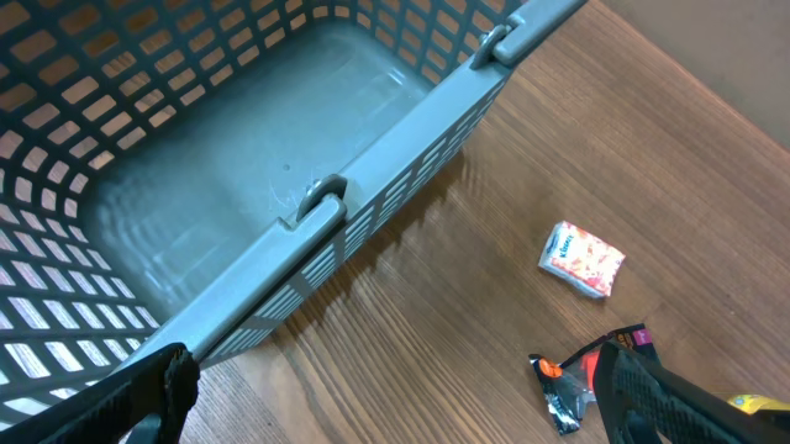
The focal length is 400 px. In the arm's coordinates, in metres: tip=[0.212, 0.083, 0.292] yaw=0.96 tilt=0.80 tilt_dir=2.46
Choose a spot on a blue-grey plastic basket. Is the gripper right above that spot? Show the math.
Blue-grey plastic basket: pixel (228, 128)
Where the gripper would land: (369, 366)
Gap right in the image ≈ -0.156 m
Gap up in the image ≈ 0.233 m
Image right, in the arm's axes = (cos(yaw), sin(yaw)) = (cos(0.96), sin(0.96)) = (0.574, 0.819)
Image up, in the arm's axes = (-sin(yaw), cos(yaw)) = (-0.819, 0.574)
Move = gap right × image right + gap up × image up = -0.156 × (0.574, 0.819) + 0.233 × (-0.819, 0.574) = (-0.280, 0.006) m
Goal = tip + move = (0.212, 0.083) + (-0.280, 0.006) = (-0.068, 0.089) m
Length of the move = √((-0.280)² + 0.006²) = 0.280 m
Lined up (within 0.02 m)? 0.280 ≥ 0.02, so no
